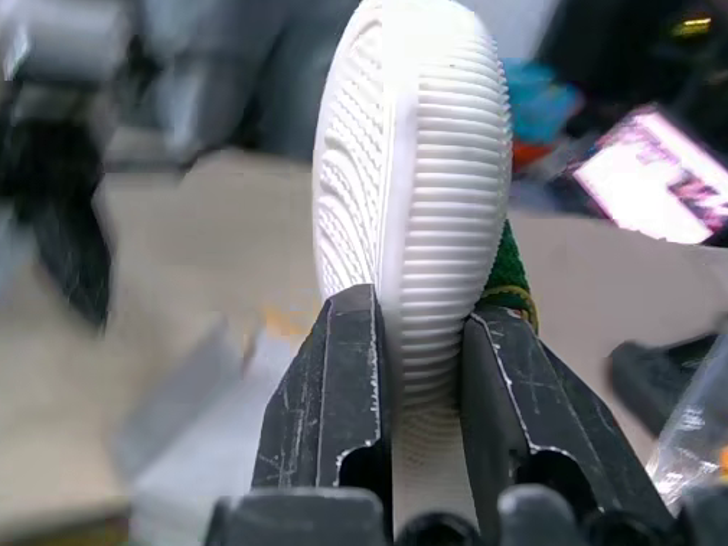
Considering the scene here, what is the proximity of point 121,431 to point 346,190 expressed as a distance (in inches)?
11.33

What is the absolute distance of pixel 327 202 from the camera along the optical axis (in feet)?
0.371

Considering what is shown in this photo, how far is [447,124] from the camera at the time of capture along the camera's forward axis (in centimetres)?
7.9

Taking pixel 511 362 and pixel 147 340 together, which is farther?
pixel 147 340

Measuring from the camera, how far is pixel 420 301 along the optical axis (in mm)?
83

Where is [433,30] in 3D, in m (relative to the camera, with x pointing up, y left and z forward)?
(0.036, -0.010, 0.086)

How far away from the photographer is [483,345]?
0.077 metres

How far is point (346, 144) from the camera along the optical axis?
9.9 centimetres

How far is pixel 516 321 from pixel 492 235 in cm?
1.3

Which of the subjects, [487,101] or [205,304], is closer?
[487,101]

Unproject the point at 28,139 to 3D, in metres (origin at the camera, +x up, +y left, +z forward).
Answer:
(0.062, 0.155, 0.265)

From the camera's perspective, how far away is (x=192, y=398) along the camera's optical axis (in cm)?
35.2

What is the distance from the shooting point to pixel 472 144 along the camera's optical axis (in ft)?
0.261

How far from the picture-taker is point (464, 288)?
0.271ft

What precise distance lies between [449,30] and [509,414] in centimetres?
5.7

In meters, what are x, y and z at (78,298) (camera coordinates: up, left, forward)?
(-0.013, 0.138, 0.277)

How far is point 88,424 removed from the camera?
1.078ft

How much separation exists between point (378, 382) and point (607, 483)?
0.089 feet

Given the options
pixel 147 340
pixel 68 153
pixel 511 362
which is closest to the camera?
pixel 511 362

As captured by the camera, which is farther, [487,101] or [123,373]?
[123,373]

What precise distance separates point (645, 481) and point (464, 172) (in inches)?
1.76

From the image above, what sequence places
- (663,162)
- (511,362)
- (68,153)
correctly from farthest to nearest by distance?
(663,162) → (68,153) → (511,362)
